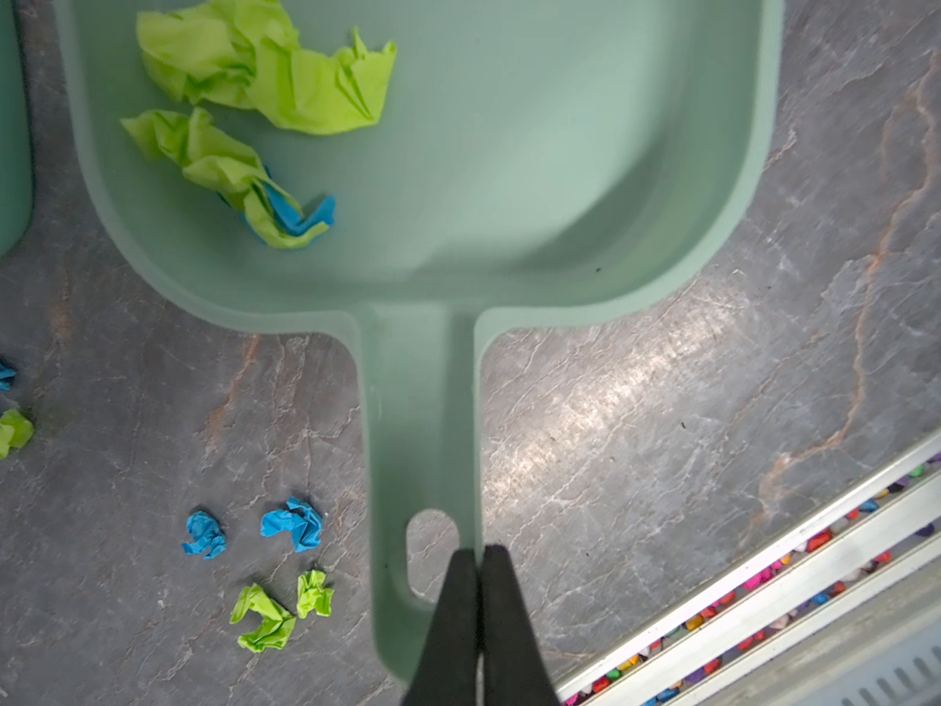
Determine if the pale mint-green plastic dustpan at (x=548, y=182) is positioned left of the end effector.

No.

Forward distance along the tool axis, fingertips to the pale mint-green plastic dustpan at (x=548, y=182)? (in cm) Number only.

5.7

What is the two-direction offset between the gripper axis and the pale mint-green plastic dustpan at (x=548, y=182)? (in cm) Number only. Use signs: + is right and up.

(2.3, 7.6)

